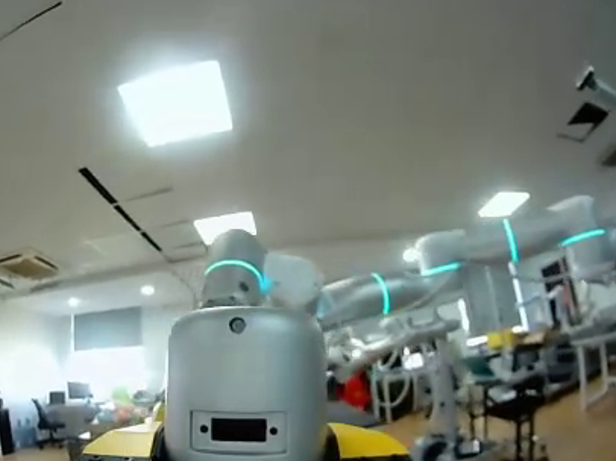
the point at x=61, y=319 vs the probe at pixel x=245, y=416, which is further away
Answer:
The point at x=61, y=319 is deeper.
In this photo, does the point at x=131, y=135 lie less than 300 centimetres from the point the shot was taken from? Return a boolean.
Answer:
True
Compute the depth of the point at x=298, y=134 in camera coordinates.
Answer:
That's 234 centimetres.
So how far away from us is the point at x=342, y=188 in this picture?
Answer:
Around 317 centimetres.
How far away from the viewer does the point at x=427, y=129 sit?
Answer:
249 centimetres from the camera.
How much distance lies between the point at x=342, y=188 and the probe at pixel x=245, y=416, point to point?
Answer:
Just about 315 centimetres.
